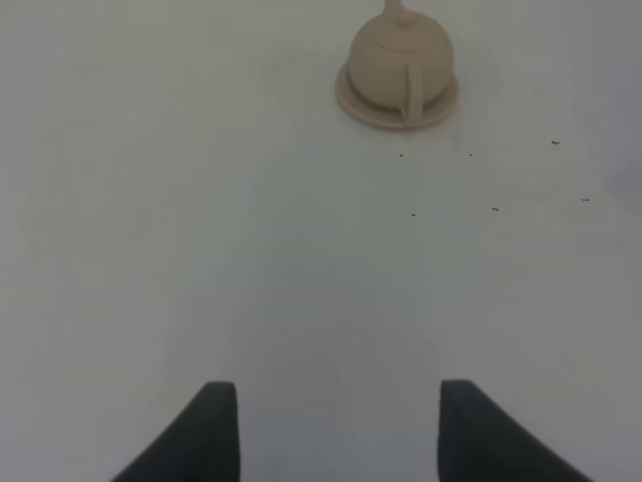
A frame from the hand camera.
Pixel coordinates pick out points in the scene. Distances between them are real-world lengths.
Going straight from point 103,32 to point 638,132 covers 46.2 cm.
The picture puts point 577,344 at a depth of 36.3 cm.
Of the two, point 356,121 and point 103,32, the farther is point 103,32.
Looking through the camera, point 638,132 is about 45.8 cm away.
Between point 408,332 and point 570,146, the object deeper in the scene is point 570,146.
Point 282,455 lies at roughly 33.6 cm from the camera.
